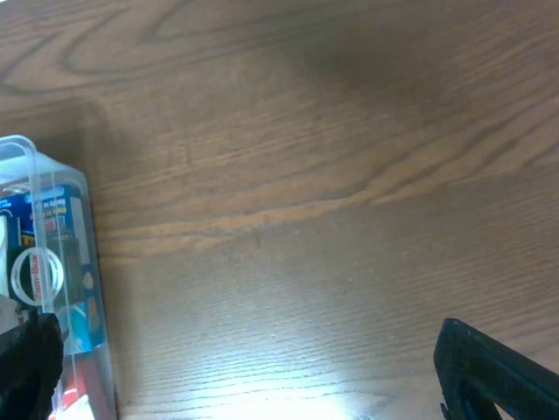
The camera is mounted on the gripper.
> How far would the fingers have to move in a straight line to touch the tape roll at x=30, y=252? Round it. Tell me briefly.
34 centimeters.
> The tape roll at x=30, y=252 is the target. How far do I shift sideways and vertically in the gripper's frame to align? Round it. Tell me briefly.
Shift 21 centimeters left and 12 centimeters down.
